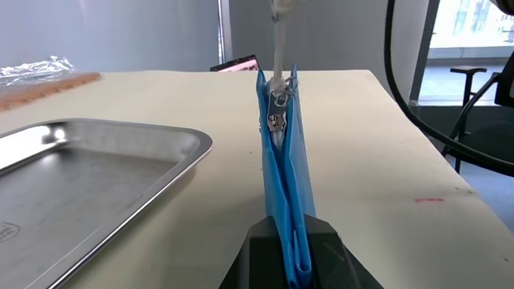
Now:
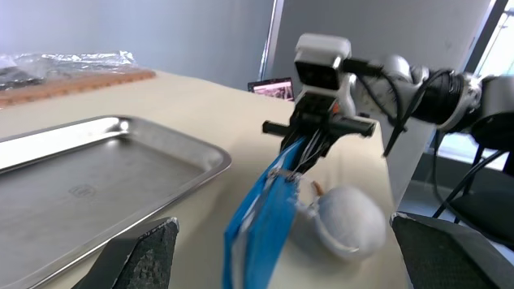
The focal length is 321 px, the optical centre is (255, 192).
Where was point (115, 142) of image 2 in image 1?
[52, 157]
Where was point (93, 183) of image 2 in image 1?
[19, 216]
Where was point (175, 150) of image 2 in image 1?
[134, 148]
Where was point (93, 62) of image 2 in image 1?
[21, 74]
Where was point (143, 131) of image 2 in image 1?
[86, 135]
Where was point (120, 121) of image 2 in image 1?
[52, 129]
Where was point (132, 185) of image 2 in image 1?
[78, 206]
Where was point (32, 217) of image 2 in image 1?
out of view
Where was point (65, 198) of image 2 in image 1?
out of view
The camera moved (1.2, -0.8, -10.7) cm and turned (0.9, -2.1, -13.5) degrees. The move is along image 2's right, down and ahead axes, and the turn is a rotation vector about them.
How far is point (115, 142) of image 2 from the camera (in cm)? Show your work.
In image 1: (52, 157)
Lens distortion: small
Corrected for the turn = (52, 157) rotated by (-0.9, 2.1, 13.5) degrees = (81, 119)
Disparity in x = 81 − 115 = -34 px
Pixels from centre = 81 − 255 = -174 px
Depth = (focal length × move right − pixels from centre × move ahead) / disparity = (321 × 1.2 − (-174) × (-10.7)) / (-34) = (385.2 − 1861.8) / (-34) = -1476.6 / (-34) = 43.4 cm
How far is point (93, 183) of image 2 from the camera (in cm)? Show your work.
In image 1: (19, 216)
Lens distortion: small
Corrected for the turn = (19, 216) rotated by (-0.9, 2.1, 13.5) degrees = (37, 167)
Disparity in x = 37 − 93 = -56 px
Pixels from centre = 37 − 255 = -218 px
Depth = (focal length × move right − pixels from centre × move ahead) / disparity = (321 × 1.2 − (-218) × (-10.7)) / (-56) = (385.2 − 2332.6) / (-56) = -1947.4 / (-56) = 34.8 cm
